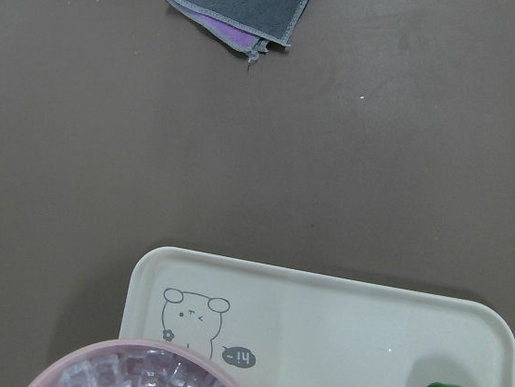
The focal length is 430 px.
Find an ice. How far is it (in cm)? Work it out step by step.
Position in the image: (83, 368)
Endpoints: (62, 374), (94, 374)
Span in the image = 94 - 62 = 32 px
Physical span: about 2.1 cm
Depth = focal length * physical span / span in the image = 430 * 2.1 / 32 = 28.2 cm
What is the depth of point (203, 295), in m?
0.373
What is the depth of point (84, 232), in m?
0.408
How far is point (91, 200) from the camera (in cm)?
41.3
